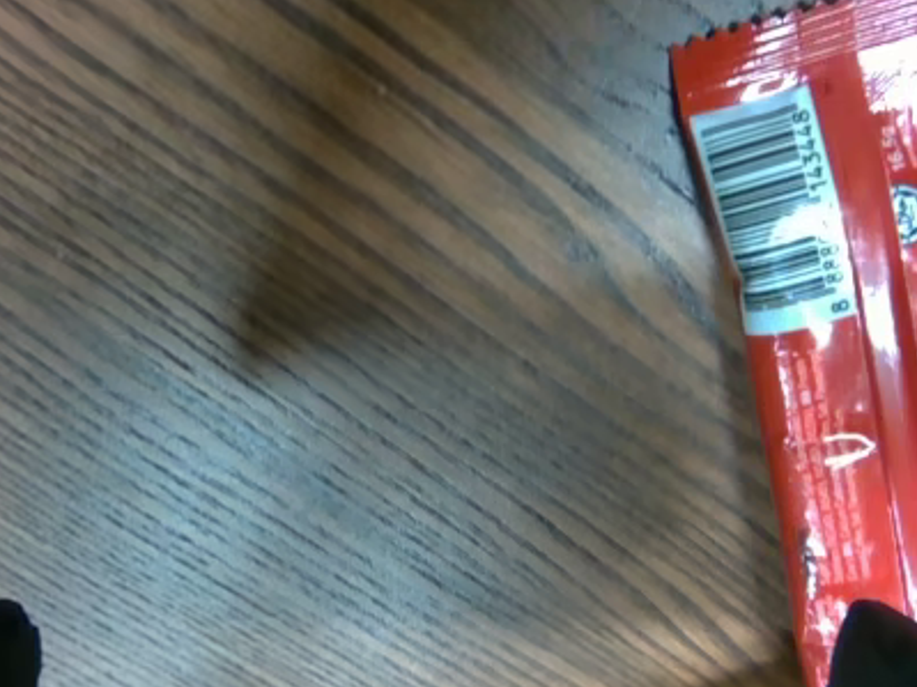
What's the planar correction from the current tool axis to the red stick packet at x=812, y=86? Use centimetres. 5.4 centimetres to the right and 6.4 centimetres up
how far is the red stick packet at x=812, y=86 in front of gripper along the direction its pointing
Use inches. around 1.5 inches
